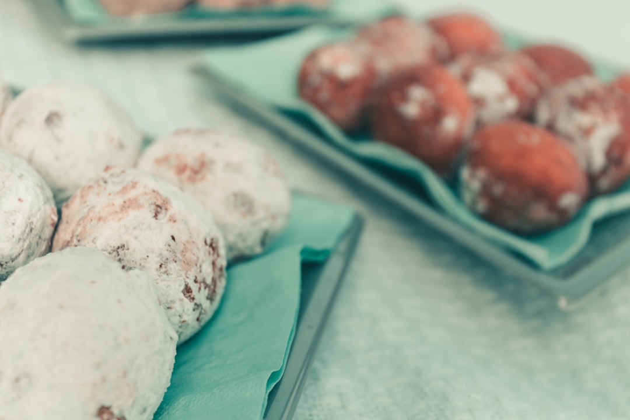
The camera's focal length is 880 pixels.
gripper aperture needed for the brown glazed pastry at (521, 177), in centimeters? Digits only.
5.0
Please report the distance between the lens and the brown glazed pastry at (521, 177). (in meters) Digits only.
0.350
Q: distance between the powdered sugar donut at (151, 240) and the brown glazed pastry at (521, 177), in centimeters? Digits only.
16.1
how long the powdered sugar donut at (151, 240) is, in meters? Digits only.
0.052
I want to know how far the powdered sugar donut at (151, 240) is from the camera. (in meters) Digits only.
0.256
